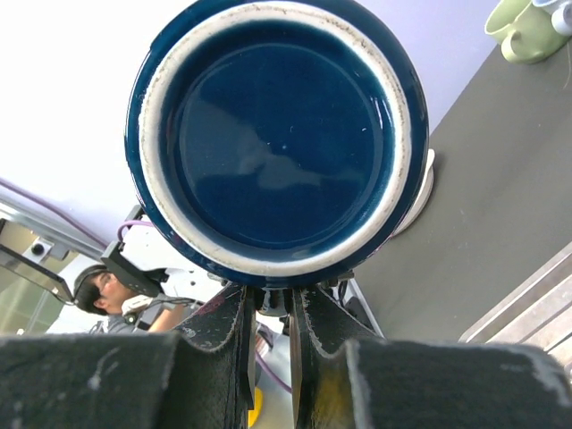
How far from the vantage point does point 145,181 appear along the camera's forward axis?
0.097 metres

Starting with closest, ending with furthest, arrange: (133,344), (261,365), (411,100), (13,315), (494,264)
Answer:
(133,344) < (411,100) < (494,264) < (261,365) < (13,315)

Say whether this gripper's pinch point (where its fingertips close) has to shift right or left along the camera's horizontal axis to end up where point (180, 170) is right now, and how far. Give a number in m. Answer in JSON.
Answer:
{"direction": "left", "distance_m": 0.028}

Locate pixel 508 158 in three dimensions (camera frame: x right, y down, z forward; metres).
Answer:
(0.316, -0.084, 0.493)

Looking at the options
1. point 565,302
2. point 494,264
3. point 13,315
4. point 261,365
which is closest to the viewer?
point 565,302

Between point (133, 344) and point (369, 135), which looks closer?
point (133, 344)

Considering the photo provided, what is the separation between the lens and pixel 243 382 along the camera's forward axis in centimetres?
6.6

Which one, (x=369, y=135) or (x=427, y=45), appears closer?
(x=369, y=135)

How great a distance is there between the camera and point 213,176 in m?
0.105

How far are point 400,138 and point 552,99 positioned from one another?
0.523m

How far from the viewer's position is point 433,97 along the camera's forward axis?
2.425ft

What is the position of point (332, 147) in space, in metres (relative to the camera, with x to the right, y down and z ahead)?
(0.014, -0.021, 0.104)

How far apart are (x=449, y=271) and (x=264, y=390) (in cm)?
52.9

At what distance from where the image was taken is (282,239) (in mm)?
110

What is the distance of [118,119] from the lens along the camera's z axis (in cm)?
70.1

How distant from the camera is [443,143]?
0.662m

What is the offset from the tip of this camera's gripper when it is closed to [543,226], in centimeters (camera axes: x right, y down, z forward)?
(29.8, -1.0, 24.6)

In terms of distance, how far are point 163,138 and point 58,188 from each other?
2.618 feet

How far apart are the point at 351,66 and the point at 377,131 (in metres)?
0.020

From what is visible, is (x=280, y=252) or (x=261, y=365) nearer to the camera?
(x=280, y=252)

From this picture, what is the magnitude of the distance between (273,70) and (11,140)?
2.728 feet

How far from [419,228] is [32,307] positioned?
11.071 feet

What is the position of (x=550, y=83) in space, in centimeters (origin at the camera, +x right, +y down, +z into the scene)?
(37.7, -19.1, 49.2)

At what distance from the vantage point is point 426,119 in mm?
98

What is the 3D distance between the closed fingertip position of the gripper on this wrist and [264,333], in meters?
0.807

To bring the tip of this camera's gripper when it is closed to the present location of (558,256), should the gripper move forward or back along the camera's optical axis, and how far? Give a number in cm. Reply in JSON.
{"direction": "forward", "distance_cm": 21.1}

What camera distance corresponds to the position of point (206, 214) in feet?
0.351
